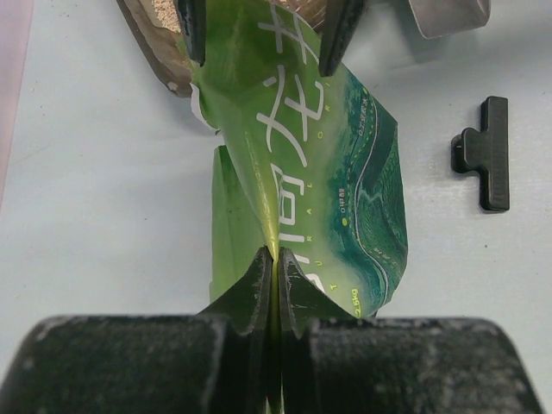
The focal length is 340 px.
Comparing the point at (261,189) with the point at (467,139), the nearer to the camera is the point at (261,189).
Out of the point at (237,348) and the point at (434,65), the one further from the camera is the point at (434,65).
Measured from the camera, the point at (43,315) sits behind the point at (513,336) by 13.4 centimeters.
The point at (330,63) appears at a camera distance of 13.8 centimeters.
